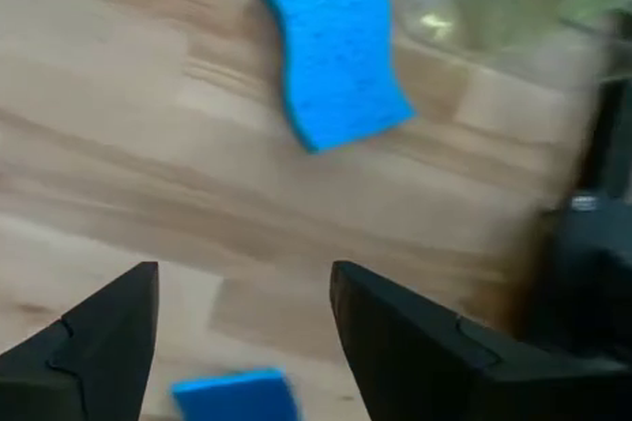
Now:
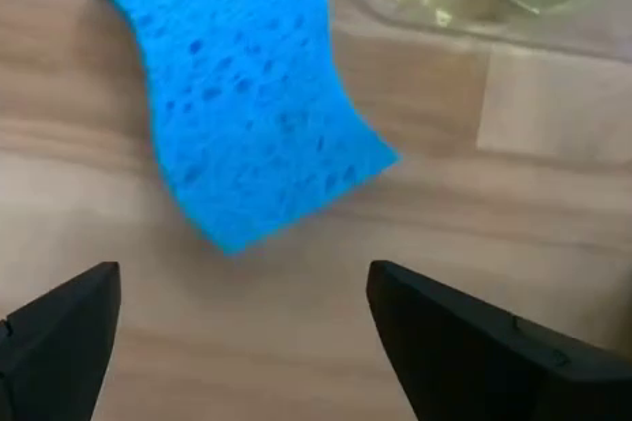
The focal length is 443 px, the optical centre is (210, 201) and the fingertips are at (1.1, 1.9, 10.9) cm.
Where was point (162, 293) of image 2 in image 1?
[270, 174]
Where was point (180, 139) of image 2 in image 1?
[303, 84]
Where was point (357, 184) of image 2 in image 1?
[391, 126]
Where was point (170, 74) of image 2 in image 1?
[303, 48]
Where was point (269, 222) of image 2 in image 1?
[340, 138]
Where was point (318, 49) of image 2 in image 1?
[382, 49]
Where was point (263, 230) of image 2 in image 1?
[337, 142]
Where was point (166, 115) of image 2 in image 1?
[297, 70]
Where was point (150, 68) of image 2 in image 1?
[291, 43]
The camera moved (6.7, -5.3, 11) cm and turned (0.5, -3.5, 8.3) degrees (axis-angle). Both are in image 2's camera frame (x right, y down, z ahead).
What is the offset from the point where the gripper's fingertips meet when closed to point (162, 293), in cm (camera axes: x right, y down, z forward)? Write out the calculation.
Match in image 1: (270, 174)
Lens distortion: small
Without the rotation = (270, 174) rotated by (-0.5, 3.5, -8.3) degrees = (293, 167)
Shift in x = 293 − 162 = 131 px
Pixels from centre = 293 − 210 = 83 px
Depth = (focal length × move right − pixels from centre × move ahead) / shift = (443 × 6.7 − 83 × 11) / 131 = (2968.1 − 913) / 131 = 2055.1 / 131 = 15.7 cm
Right of the camera = (x − centre x) × depth / focal length = (162 − 210) × 15.7 / 443 = -1.7 cm
Down from the camera = (y − centre y) × depth / focal length = (293 − 201) × 15.7 / 443 = 3.3 cm
Offset = (right, down, depth) − fingertips = (-1.7, 3.3, 15.7) − (1.1, 1.9, 10.9) = (-2.8, 1.4, 4.8) cm
Would the fingertips close on that exact spot? no
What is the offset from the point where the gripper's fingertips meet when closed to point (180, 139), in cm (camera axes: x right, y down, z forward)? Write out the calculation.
Match in image 1: (303, 84)
Lens distortion: small
Without the rotation = (303, 84) rotated by (-0.5, 3.5, -8.3) degrees = (313, 72)
Shift in x = 313 − 180 = 133 px
Pixels from centre = 313 − 210 = 103 px
Depth = (focal length × move right − pixels from centre × move ahead) / shift = (443 × 6.7 − 103 × 11) / 133 = (2968.1 − 1133) / 133 = 1835.1 / 133 = 13.8 cm
Right of the camera = (x − centre x) × depth / focal length = (180 − 210) × 13.8 / 443 = -0.9 cm
Down from the camera = (y − centre y) × depth / focal length = (139 − 201) × 13.8 / 443 = -1.9 cm
Offset = (right, down, depth) − fingertips = (-0.9, -1.9, 13.8) − (1.1, 1.9, 10.9) = (-2.0, -3.8, 2.9) cm
Would the fingertips close on that exact spot? no
